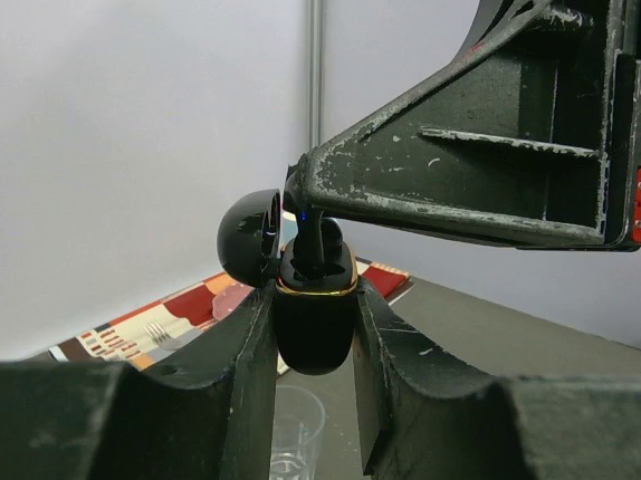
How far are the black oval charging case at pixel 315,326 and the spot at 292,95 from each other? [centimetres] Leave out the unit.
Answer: 91.2
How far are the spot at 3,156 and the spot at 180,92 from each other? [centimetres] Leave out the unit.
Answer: 29.4
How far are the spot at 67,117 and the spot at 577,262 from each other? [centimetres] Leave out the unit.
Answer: 85.0
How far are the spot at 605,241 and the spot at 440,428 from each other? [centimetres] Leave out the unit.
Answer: 9.1
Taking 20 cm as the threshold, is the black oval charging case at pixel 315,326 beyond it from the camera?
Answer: no
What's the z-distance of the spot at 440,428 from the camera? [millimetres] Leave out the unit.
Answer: 48
